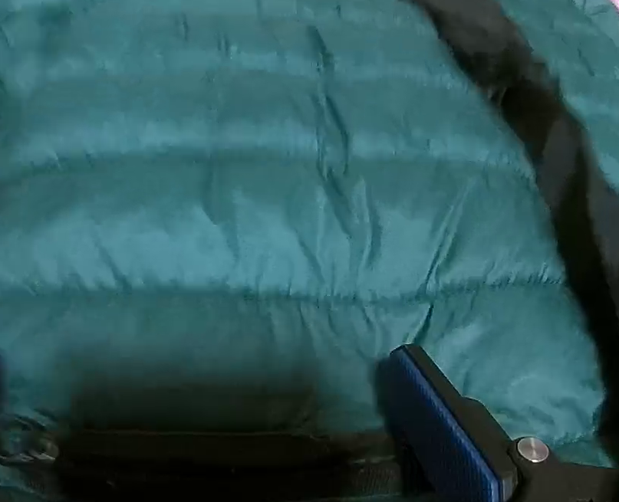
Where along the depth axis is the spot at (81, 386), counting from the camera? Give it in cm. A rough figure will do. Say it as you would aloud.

ten centimetres

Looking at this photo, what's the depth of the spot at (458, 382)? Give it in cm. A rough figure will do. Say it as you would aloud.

eleven centimetres

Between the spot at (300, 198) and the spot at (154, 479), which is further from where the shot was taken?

the spot at (300, 198)

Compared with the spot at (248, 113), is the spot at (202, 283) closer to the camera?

yes

